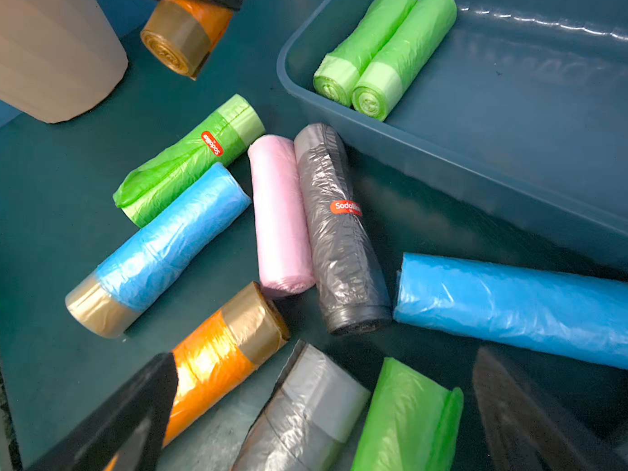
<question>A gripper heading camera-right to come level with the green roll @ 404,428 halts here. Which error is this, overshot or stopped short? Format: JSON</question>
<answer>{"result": "stopped short"}</answer>
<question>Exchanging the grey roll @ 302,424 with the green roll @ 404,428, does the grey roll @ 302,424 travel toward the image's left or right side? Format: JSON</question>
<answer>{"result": "right"}</answer>
